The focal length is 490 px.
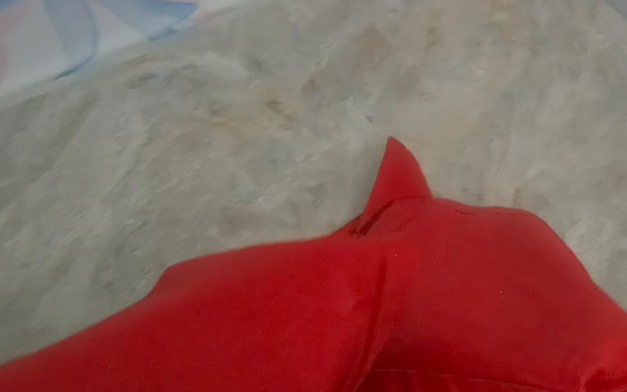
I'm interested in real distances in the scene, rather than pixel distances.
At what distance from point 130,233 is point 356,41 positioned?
0.827 feet

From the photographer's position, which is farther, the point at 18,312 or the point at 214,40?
the point at 214,40

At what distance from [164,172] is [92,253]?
0.074m

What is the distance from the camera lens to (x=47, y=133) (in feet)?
1.458

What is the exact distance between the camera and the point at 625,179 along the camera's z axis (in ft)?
1.245

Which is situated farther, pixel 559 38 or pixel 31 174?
pixel 559 38

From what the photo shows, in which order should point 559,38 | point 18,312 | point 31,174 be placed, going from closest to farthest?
1. point 18,312
2. point 31,174
3. point 559,38

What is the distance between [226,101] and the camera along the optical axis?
45.3cm

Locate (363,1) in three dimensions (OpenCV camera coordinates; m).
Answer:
(0.055, -0.174, 0.515)

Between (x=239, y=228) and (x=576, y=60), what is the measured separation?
0.351 m

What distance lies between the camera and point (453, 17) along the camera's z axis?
19.66 inches

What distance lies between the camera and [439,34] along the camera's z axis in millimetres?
486

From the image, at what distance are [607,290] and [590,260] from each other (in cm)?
2.6

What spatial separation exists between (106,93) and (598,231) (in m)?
0.412

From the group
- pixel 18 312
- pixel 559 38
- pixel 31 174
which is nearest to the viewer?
pixel 18 312

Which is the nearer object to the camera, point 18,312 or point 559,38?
point 18,312

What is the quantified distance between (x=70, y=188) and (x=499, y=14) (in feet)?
1.333

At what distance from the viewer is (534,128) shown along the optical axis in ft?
1.365

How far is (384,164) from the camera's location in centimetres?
39.8

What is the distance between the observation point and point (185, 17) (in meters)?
0.521

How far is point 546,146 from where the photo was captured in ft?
1.327

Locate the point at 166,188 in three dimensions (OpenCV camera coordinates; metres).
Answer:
(-0.103, -0.001, 0.408)

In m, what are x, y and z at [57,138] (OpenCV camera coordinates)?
(-0.186, -0.035, 0.441)
